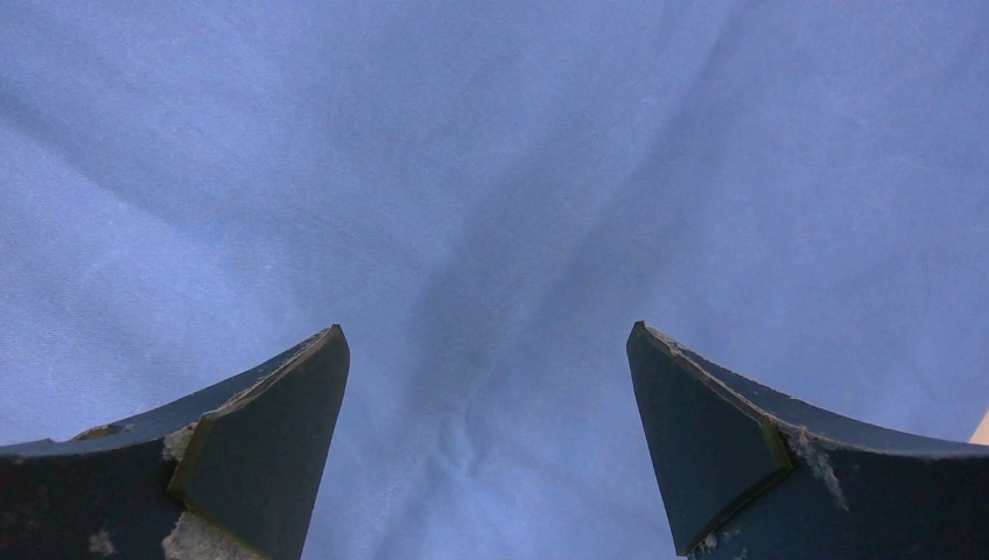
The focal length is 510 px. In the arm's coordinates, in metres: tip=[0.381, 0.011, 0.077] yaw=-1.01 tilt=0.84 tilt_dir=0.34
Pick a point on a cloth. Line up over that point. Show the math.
Cloth: pixel (482, 180)
Spot straight below the gripper: (452, 310)
Error right in the picture ≈ 0.013 m
Error up in the picture ≈ 0.054 m
Picture right, in the arm's axes = (cos(yaw), sin(yaw)) = (cos(-1.01), sin(-1.01)) = (0.532, -0.847)
Picture up, in the arm's axes = (-sin(yaw), cos(yaw)) = (0.847, 0.532)
Move = error right · picture right + error up · picture up = 0.013 · (0.532, -0.847) + 0.054 · (0.847, 0.532) = (0.053, 0.018) m
Goal = tip + move = (0.381, 0.011) + (0.053, 0.018) = (0.434, 0.029) m
Length of the move = √(0.053² + 0.018²) = 0.056 m
Lined up to begin with (within 0.02 m)? 0.056 ≥ 0.02, so no
